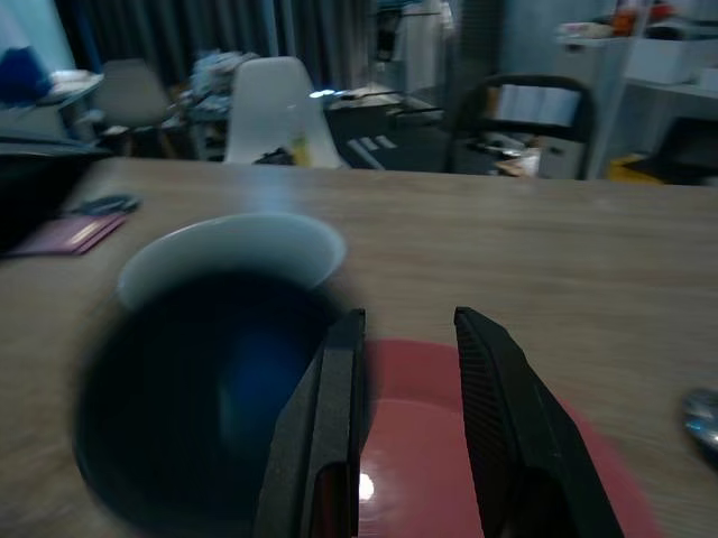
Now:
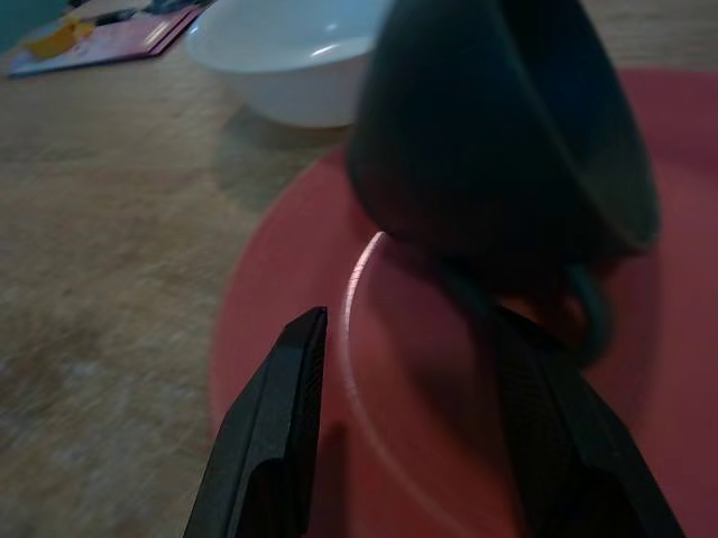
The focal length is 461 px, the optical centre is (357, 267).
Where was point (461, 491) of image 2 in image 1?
out of view
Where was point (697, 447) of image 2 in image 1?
out of view
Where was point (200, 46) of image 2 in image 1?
[126, 286]
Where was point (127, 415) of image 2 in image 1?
out of view
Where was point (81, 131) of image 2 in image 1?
out of view
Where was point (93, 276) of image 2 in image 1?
out of view
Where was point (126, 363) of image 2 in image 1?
out of view
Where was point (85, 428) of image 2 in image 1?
out of view
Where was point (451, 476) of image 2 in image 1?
out of view
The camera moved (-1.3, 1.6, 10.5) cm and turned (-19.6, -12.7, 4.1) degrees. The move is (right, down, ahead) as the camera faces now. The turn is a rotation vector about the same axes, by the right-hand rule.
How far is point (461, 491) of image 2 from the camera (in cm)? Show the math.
Same point in image 1: out of view, so can't triangulate
Estimated depth ≈ 10.1 cm
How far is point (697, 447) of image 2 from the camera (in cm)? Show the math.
Same point in image 1: out of view, so can't triangulate
Estimated depth ≈ 9.9 cm
